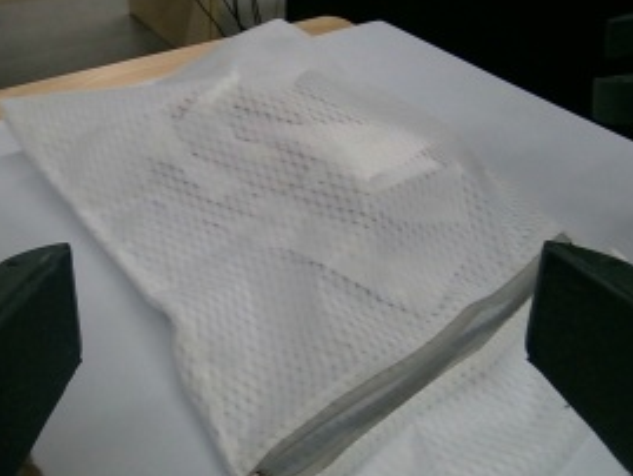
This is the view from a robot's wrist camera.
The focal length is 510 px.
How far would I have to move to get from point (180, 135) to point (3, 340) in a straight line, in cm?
29.8cm.
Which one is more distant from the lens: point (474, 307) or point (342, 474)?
Point (474, 307).
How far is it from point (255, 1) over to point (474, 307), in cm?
181.3cm.
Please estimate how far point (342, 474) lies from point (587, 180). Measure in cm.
32.6cm.
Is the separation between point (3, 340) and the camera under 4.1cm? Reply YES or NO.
NO.
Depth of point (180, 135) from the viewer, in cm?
34.6cm.
